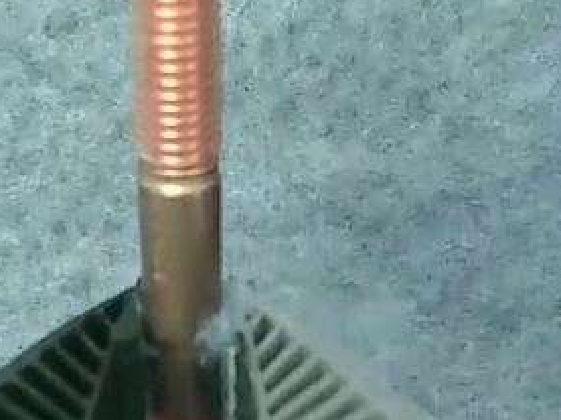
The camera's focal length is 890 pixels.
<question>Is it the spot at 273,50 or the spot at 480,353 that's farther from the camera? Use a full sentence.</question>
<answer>Given the spot at 273,50 and the spot at 480,353, the farther one from the lens is the spot at 480,353.</answer>
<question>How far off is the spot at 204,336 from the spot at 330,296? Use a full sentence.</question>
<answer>The Euclidean distance from the spot at 330,296 to the spot at 204,336 measures 11.1 centimeters.</answer>
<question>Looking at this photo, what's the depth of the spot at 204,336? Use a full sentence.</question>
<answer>As far as I can tell, the spot at 204,336 is 10.9 centimeters from the camera.</answer>
